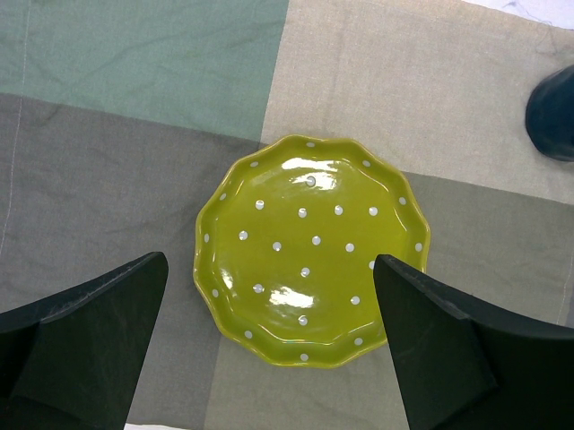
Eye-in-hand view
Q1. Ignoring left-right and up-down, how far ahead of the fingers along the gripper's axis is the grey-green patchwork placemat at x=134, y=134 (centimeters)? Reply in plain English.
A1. Still 15.3 cm.

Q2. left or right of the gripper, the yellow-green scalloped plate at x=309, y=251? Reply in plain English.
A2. For the yellow-green scalloped plate, it's right.

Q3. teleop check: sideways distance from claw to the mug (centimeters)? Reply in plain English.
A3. 22.3 cm to the right to line up with the mug.

